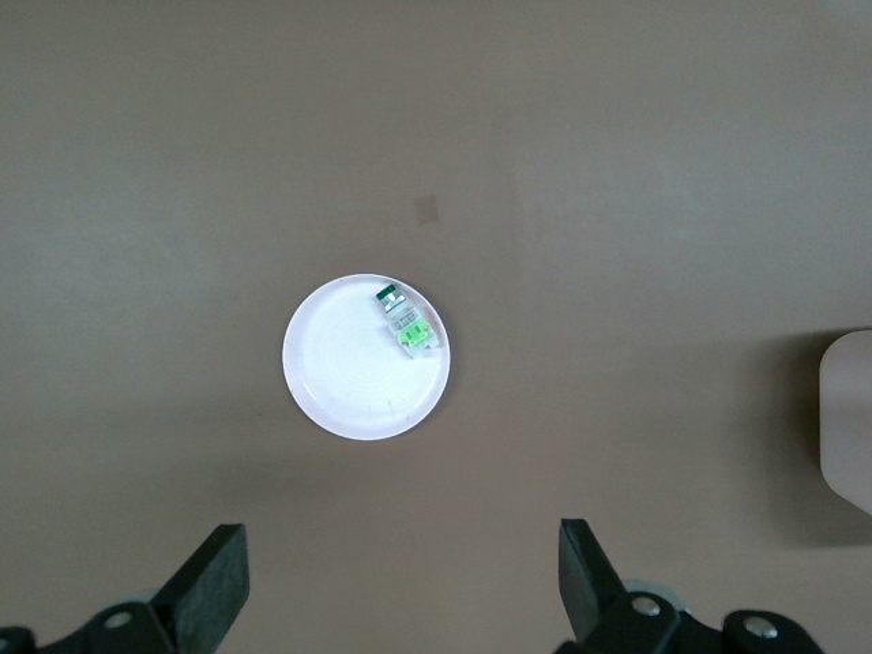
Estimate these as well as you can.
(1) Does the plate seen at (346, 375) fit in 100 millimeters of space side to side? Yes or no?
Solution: No
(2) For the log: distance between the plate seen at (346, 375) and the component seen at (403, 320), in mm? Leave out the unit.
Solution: 95
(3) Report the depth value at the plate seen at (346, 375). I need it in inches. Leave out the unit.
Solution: 23.6
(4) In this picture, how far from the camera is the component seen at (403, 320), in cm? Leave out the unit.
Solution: 56.9
